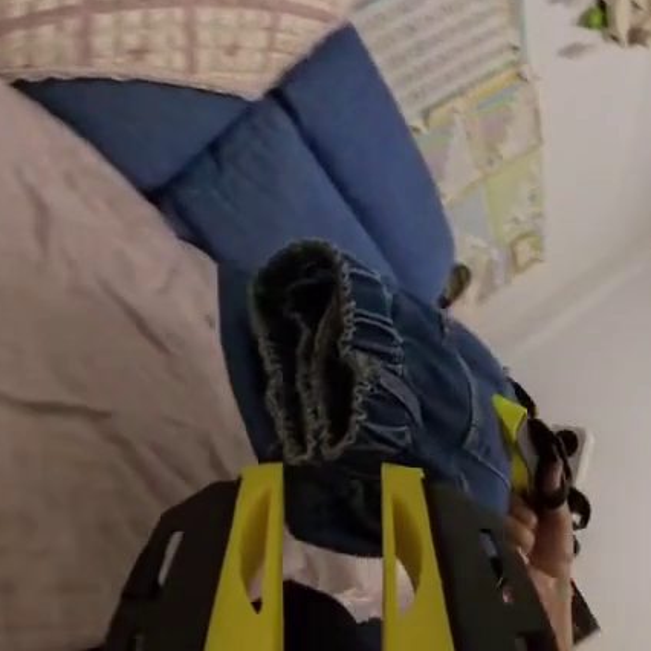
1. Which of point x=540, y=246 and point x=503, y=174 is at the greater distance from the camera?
point x=540, y=246
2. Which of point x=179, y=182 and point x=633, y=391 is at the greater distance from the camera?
point x=633, y=391
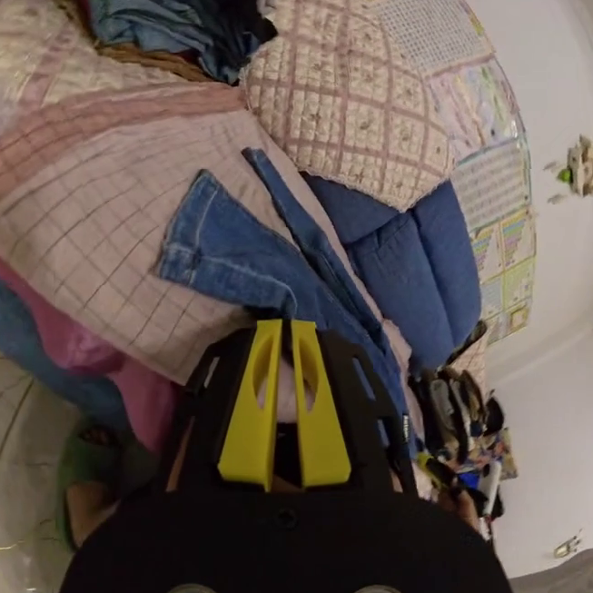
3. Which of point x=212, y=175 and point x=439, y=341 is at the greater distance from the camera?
point x=439, y=341
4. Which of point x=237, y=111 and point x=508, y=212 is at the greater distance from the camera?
point x=508, y=212
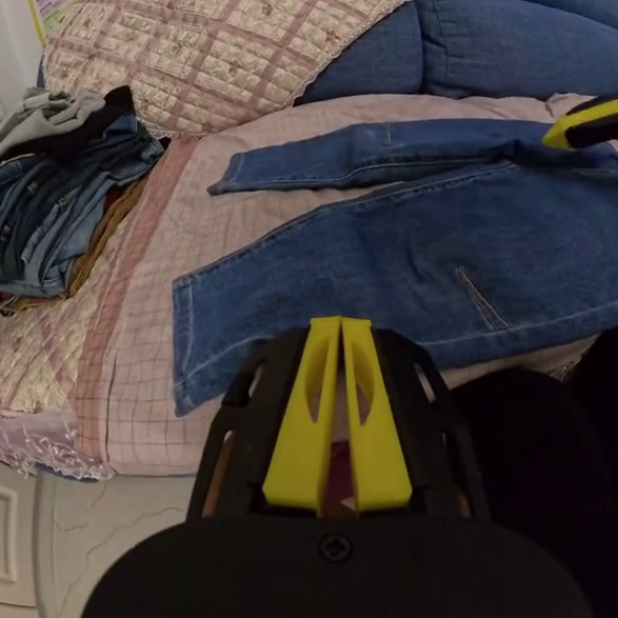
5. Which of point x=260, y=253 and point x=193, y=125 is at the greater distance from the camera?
point x=193, y=125
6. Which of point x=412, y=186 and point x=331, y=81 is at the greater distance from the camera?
point x=331, y=81
